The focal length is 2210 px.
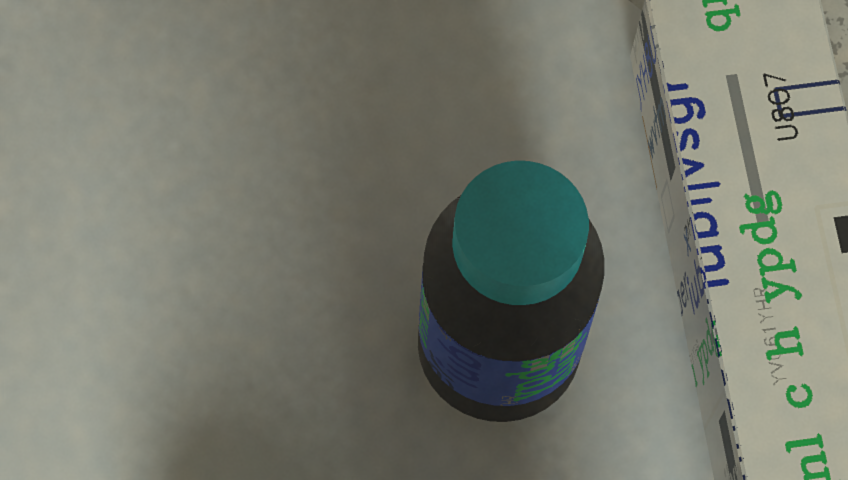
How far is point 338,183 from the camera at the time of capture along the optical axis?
0.590 meters

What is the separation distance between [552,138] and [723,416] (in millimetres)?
97

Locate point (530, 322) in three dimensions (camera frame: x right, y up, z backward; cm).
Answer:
(2.4, -1.9, -50.5)

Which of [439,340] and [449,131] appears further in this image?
[449,131]

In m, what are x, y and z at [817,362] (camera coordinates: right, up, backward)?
(0.095, -0.030, -0.537)

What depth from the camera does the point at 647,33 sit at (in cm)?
57.5

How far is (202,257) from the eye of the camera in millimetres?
581

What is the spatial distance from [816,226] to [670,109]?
0.154ft

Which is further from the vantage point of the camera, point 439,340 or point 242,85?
point 242,85

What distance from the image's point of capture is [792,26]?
22.38 inches

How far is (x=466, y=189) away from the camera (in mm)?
496

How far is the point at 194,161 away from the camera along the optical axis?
59.1 cm

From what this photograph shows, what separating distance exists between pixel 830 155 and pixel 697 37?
4.6cm

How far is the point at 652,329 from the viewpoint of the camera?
0.577 metres

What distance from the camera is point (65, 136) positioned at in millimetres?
592

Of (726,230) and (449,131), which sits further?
(449,131)

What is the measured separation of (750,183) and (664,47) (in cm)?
4.2

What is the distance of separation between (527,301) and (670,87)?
91 mm

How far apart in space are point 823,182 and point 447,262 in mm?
107

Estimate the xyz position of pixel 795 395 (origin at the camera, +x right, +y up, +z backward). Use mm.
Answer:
(90, -37, -534)

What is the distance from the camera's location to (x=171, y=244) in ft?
1.910
